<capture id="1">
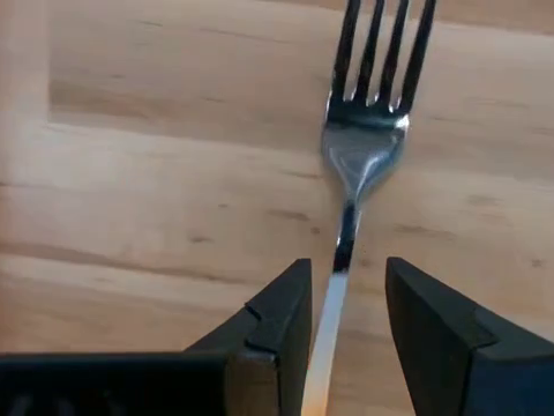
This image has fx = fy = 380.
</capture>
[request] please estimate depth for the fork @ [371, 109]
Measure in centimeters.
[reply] 11 centimeters
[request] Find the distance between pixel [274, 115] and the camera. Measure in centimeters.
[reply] 12 centimeters
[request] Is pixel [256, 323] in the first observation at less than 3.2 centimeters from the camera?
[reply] no
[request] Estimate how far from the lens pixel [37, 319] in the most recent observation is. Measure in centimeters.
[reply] 14 centimeters
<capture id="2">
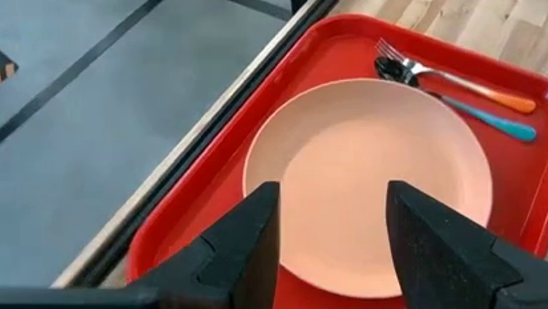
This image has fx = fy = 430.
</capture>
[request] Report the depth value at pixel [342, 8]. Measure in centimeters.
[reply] 64 centimeters
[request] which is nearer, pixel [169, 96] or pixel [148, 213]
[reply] pixel [148, 213]
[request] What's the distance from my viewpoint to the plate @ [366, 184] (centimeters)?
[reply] 47 centimeters
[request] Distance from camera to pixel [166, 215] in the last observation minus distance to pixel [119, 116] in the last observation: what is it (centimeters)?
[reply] -126 centimeters
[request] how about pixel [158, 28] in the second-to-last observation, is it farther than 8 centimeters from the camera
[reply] yes
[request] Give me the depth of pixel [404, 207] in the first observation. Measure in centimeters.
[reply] 12 centimeters
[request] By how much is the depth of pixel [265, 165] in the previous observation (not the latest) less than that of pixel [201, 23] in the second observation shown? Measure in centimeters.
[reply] 185 centimeters
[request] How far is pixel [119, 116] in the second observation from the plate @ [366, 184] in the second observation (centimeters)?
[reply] 146 centimeters
